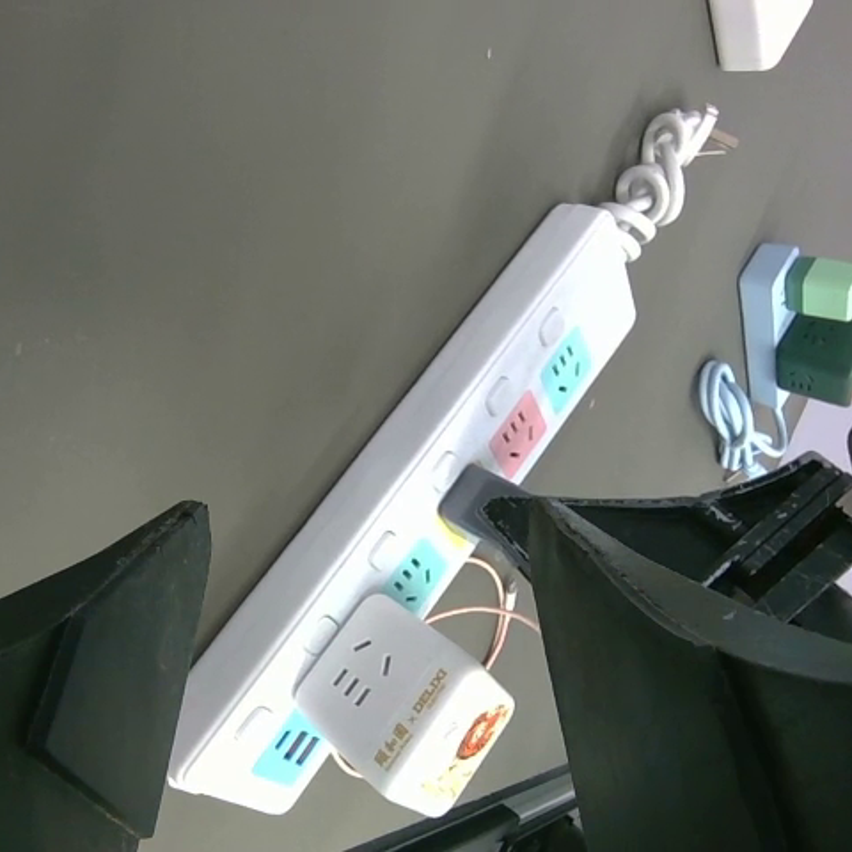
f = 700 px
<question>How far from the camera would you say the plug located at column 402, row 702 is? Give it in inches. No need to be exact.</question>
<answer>10 in</answer>
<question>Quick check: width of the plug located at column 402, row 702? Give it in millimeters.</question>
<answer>73 mm</answer>
